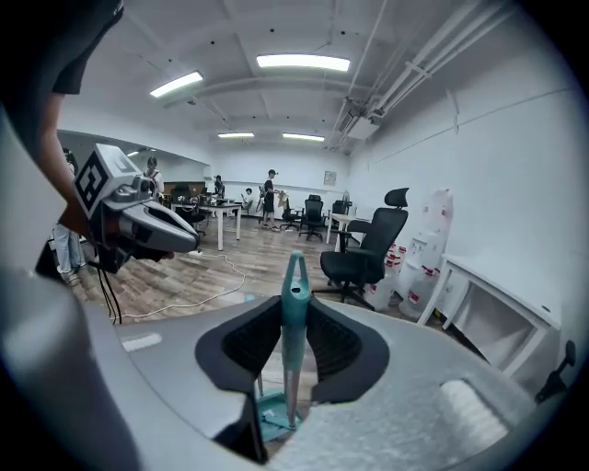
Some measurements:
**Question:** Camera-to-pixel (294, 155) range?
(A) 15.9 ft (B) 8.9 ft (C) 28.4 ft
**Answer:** (A)

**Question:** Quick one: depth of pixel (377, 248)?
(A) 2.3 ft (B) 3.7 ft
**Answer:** (B)

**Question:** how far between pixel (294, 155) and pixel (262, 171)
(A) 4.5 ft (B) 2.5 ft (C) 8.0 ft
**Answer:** (A)

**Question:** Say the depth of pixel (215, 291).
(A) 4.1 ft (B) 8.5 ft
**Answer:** (A)

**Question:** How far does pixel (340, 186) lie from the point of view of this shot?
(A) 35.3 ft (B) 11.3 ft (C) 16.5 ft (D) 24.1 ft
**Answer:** (C)

